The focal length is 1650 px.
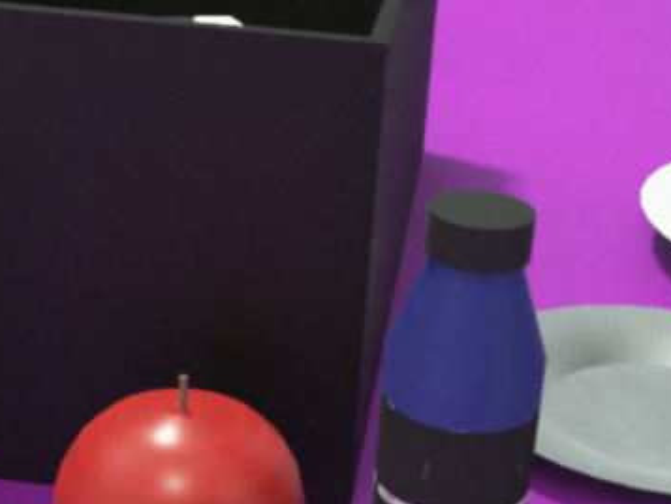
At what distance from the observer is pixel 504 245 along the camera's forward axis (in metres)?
0.446

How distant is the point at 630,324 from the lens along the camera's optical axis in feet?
2.322

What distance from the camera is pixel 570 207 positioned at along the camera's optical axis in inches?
34.18

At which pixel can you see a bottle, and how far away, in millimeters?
(455, 444), 459 millimeters

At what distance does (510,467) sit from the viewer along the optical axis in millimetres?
467

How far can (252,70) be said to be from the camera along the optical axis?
51.1 centimetres

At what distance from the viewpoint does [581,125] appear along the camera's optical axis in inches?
39.37

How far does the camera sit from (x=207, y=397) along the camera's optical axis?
0.498m

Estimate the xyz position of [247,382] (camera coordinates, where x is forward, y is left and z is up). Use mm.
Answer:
(552, 30, -44)

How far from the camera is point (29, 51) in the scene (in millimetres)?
517
